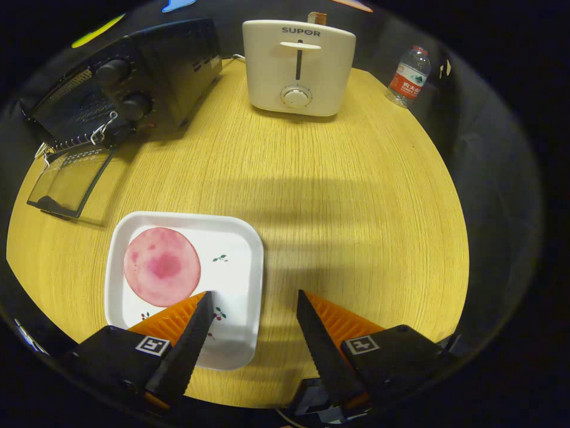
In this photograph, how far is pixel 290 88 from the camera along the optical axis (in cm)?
18.3

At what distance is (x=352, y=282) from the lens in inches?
5.93

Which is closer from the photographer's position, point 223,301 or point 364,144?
point 223,301

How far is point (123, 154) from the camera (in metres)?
0.189

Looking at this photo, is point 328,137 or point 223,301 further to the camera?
point 328,137

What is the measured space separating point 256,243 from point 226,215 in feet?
0.133

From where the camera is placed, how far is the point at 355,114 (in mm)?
259

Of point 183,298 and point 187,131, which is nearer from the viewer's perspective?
point 183,298

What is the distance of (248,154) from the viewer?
197 millimetres

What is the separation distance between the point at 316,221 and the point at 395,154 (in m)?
0.175

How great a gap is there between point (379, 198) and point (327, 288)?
118mm

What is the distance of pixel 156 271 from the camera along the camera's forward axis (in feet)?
0.434

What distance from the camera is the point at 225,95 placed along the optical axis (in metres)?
0.255

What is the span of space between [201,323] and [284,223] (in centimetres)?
11.4

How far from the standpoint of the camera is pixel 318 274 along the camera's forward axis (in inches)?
5.96

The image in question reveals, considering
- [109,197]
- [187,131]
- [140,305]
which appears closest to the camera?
[140,305]

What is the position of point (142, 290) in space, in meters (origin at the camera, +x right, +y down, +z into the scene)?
(-0.126, 0.081, 0.122)

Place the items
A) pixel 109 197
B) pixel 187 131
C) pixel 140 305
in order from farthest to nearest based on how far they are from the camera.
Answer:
pixel 187 131, pixel 109 197, pixel 140 305

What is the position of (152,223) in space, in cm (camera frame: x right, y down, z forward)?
(-12.5, 1.0, 15.0)

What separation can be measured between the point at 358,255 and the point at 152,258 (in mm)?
186

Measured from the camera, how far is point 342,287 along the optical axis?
0.148 metres

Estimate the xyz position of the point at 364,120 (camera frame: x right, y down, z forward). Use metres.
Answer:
(0.135, -0.170, 0.253)

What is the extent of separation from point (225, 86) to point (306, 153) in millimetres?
245
